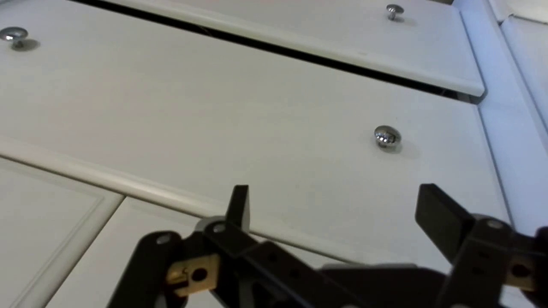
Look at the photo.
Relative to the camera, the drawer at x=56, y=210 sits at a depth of 26.7 cm.
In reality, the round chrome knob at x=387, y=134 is 3.0 cm wide.
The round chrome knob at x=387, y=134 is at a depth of 35.9 cm.
